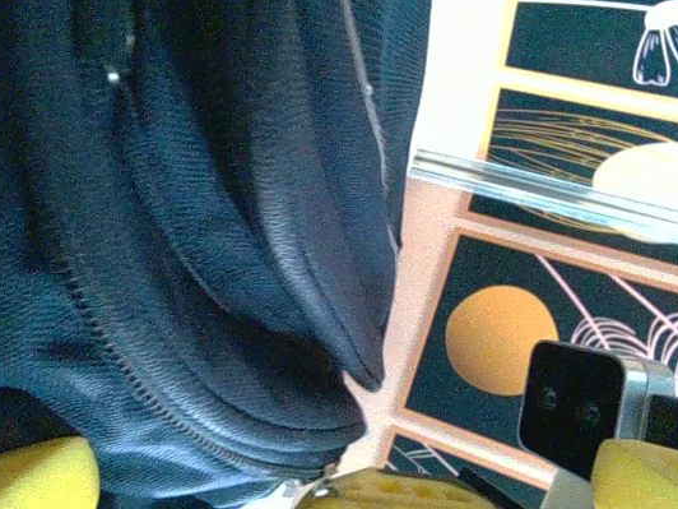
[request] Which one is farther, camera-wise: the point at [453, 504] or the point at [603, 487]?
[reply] the point at [453, 504]
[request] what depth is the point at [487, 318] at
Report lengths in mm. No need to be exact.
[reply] 818 millimetres
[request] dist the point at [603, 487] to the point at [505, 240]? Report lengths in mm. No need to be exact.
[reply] 798 millimetres
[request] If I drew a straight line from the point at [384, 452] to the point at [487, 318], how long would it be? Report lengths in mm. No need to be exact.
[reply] 271 millimetres
